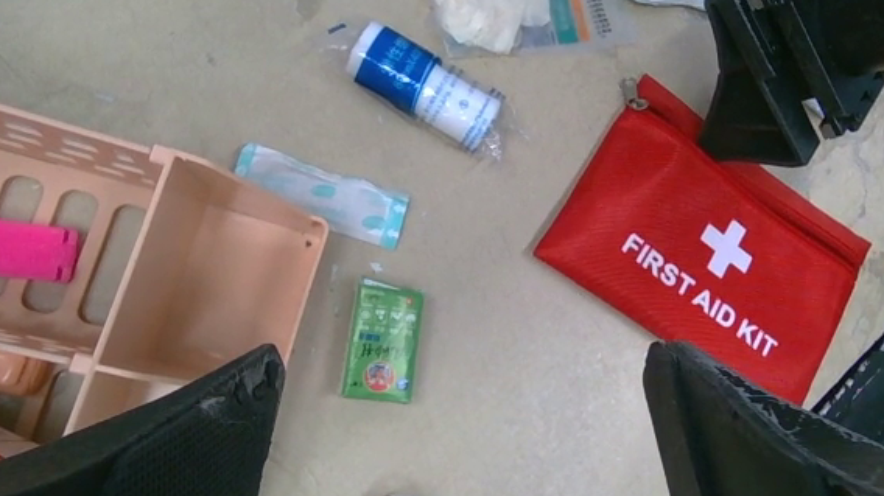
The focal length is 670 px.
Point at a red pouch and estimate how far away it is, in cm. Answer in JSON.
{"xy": [684, 235], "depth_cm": 39.0}
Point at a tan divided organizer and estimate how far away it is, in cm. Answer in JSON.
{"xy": [184, 294], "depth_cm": 32.1}
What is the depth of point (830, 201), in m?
0.448
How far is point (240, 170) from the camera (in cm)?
33.4
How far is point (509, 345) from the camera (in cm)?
36.8
